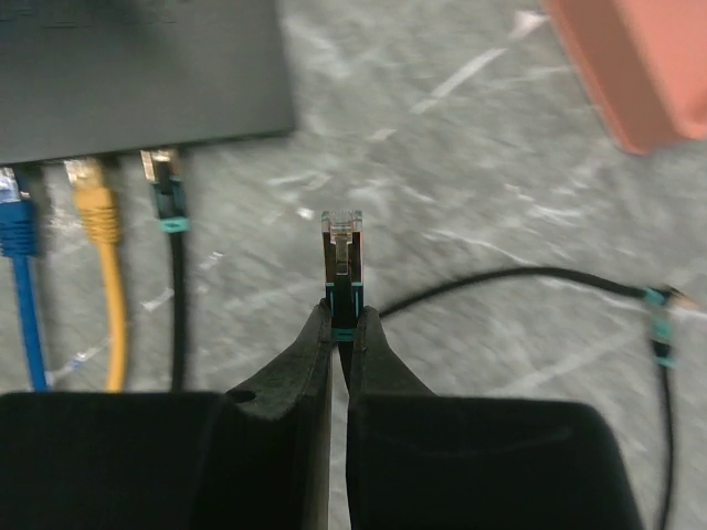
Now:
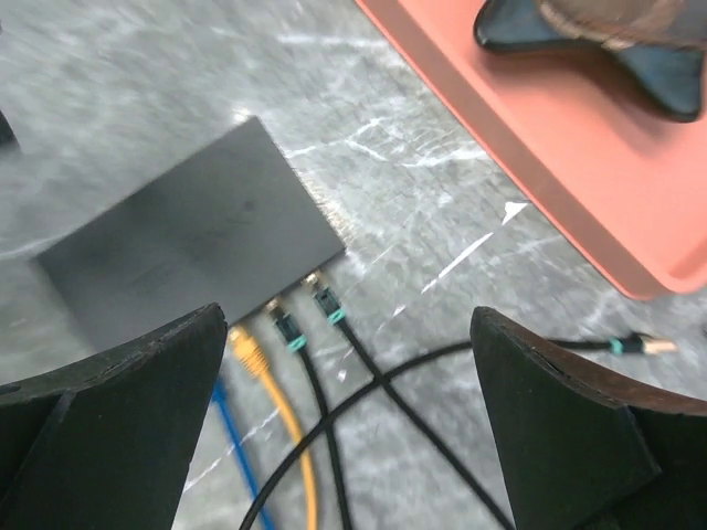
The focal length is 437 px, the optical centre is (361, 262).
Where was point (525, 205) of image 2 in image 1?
[541, 20]
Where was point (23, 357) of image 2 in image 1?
out of view
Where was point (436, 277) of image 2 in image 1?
[429, 95]
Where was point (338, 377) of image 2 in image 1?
[301, 214]
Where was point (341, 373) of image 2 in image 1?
[305, 210]
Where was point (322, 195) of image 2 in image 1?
out of view
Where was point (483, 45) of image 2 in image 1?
out of view
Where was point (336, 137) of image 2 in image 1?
out of view
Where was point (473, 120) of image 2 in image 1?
out of view
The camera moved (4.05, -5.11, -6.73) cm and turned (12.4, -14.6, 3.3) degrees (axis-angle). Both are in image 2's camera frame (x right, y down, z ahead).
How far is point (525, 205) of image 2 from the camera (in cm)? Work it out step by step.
Match in image 1: (541, 20)
Lens distortion: small
With the camera's turn undone = (541, 20) rotated by (-12.4, 14.6, -3.3) degrees = (650, 95)
Shift in x = 650 - 525 = 125 px
Pixels from centre = 650 - 361 = 289 px
Depth = (focal length * move right - pixels from centre * move ahead) / shift = (437 * 4.05 - 289 * (-6.73)) / 125 = (1769.85 - (-1944.97)) / 125 = 3714.82 / 125 = 29.7 cm
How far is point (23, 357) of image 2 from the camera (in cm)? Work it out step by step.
Match in image 1: out of view, so can't triangulate
Estimated depth ~ 27.2 cm
